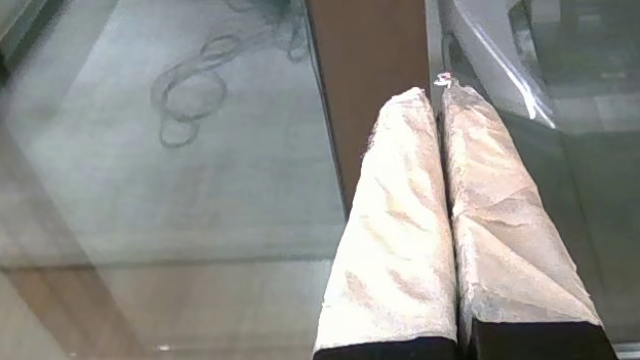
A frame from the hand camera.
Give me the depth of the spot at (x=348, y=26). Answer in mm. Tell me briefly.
The spot at (x=348, y=26) has a depth from the camera of 416mm.

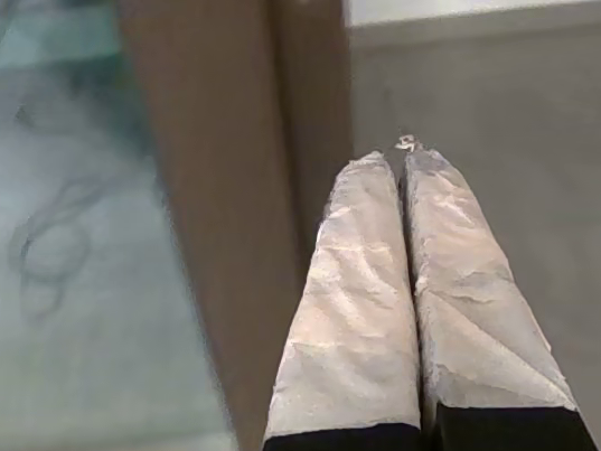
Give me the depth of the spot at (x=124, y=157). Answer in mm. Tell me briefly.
The spot at (x=124, y=157) has a depth from the camera of 1905mm.

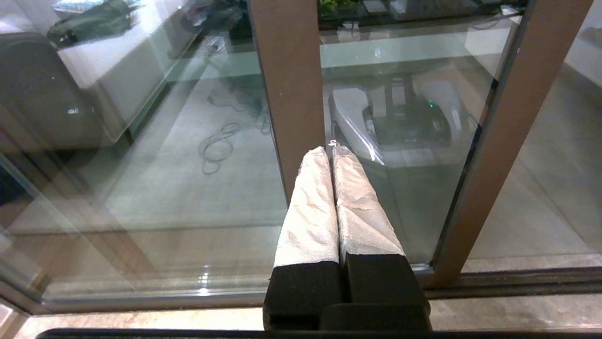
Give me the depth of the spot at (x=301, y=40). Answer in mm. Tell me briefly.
The spot at (x=301, y=40) has a depth from the camera of 343mm.

